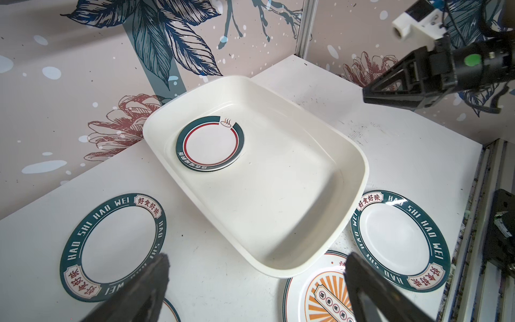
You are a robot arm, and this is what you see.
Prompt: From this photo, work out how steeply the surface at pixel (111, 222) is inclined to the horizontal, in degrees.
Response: 5

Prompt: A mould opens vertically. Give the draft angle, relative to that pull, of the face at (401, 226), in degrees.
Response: 86

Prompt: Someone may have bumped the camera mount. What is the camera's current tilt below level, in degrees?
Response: 54

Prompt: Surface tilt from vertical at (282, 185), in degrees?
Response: 89

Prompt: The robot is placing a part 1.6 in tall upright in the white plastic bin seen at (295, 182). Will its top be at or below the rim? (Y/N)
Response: Y

